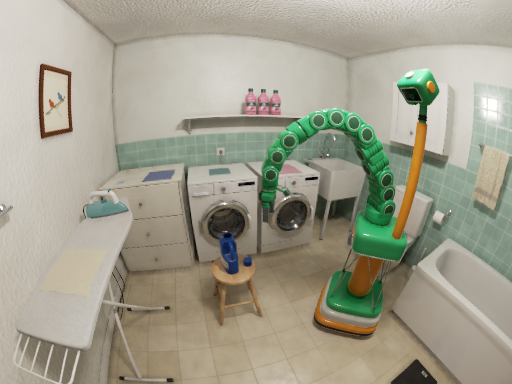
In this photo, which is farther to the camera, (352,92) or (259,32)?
(352,92)

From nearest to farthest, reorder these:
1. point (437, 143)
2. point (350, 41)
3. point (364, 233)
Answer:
point (364, 233)
point (437, 143)
point (350, 41)

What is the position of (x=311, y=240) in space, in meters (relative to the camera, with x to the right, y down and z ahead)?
(0.659, 0.576, 2.236)

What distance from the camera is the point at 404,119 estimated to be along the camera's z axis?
1383 mm

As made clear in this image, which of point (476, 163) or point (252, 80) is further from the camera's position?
point (252, 80)

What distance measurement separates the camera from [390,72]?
60.67 inches

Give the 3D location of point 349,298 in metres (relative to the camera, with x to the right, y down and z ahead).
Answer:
(0.625, 0.712, 1.087)

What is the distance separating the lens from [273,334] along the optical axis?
1.14 m

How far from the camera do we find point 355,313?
0.99 m

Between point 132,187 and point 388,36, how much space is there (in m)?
2.65

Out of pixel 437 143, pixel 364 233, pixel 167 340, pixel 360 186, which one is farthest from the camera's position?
pixel 360 186

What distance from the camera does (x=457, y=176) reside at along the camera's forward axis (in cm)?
107.1

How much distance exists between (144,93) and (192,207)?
126.7cm

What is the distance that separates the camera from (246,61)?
70.33 inches

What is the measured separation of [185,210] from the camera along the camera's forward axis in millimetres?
1687

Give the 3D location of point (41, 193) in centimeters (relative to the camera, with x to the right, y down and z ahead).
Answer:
(-111.1, 0.8, 58.6)

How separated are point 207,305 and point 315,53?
2900mm

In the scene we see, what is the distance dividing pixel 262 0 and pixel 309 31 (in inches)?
28.33

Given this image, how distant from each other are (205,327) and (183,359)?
31.2cm

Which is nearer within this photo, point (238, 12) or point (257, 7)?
point (257, 7)

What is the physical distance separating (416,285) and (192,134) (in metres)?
2.38

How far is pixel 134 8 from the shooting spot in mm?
788

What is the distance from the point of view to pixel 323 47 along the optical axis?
6.046 ft
